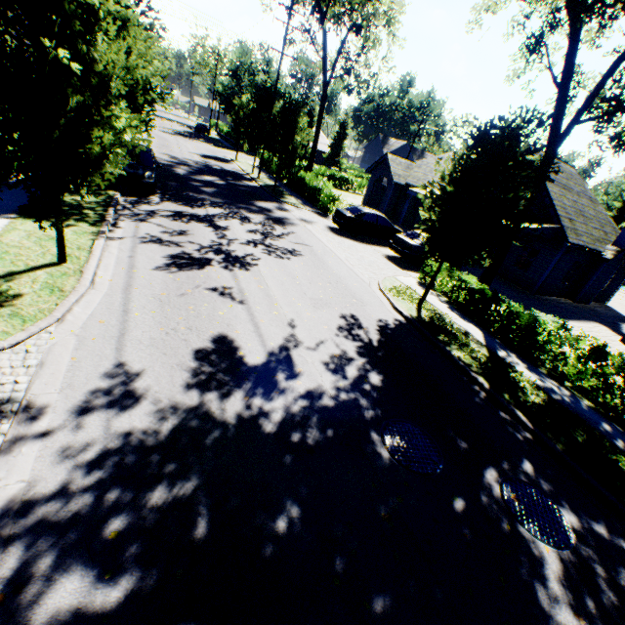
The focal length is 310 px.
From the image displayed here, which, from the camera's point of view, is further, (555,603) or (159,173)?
(159,173)

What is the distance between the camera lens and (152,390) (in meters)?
4.97

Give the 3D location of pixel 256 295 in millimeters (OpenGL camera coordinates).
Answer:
(-1579, 481, -8789)

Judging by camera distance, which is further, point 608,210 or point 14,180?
point 608,210

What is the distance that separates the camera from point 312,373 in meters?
6.50

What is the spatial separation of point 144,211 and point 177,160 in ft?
48.4

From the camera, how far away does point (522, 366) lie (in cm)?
959

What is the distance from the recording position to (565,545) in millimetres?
4730

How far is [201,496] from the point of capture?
3.82 meters

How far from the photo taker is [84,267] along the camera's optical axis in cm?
732

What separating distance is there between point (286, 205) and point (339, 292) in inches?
499

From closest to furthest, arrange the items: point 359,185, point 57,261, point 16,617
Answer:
point 16,617 → point 57,261 → point 359,185

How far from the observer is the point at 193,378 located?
5.44 m

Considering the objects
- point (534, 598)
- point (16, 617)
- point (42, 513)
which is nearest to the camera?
point (16, 617)

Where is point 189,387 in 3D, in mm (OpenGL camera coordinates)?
(-2056, -1253, -5242)

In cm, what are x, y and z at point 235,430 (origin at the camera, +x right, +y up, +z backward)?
(-117, -180, -478)

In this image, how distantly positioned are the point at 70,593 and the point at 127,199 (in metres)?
13.4

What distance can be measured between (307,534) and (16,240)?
29.7ft

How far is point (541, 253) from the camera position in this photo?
19109 mm

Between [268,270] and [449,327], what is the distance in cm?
643

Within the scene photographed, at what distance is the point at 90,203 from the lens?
10.9m

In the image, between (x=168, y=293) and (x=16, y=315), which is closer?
(x=16, y=315)

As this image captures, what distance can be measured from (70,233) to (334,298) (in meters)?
7.69
